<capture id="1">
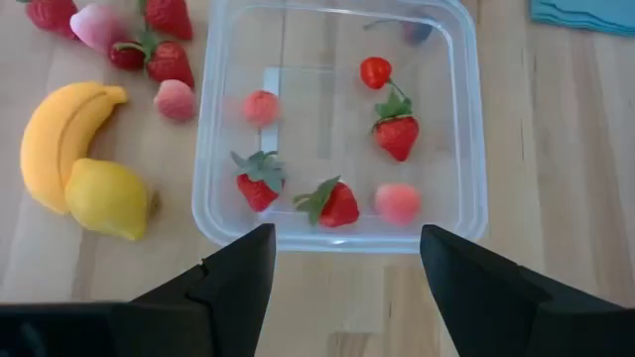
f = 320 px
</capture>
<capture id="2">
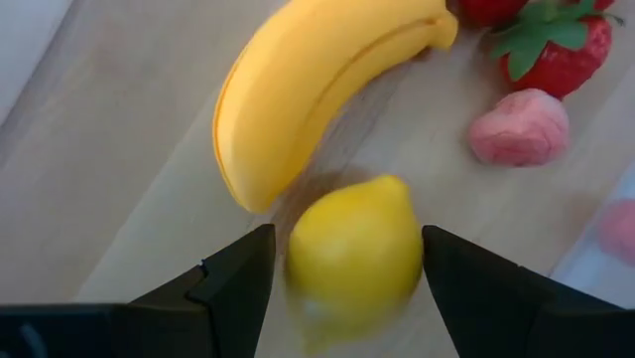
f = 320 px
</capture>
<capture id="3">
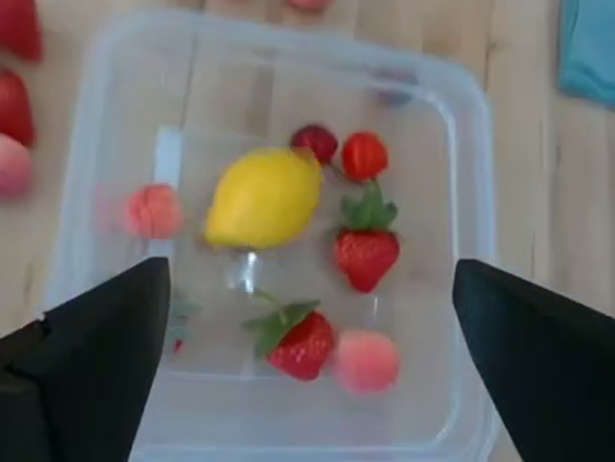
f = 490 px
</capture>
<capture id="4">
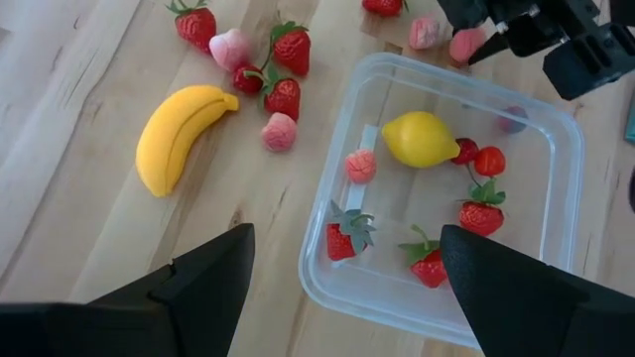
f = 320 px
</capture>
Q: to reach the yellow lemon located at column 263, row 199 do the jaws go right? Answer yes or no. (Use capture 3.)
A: no
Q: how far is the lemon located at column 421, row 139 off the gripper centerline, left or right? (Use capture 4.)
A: 2.5 inches to the right
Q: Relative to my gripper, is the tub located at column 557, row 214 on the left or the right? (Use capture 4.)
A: right
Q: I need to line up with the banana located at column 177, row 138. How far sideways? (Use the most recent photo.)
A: 4.5 inches to the left
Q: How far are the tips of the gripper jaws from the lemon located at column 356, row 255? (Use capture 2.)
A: 0.7 inches
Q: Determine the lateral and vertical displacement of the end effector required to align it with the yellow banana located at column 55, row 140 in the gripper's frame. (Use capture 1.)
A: 7.2 inches to the left / 0.4 inches up
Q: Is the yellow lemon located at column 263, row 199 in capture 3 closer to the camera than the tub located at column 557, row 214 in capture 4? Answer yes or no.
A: yes
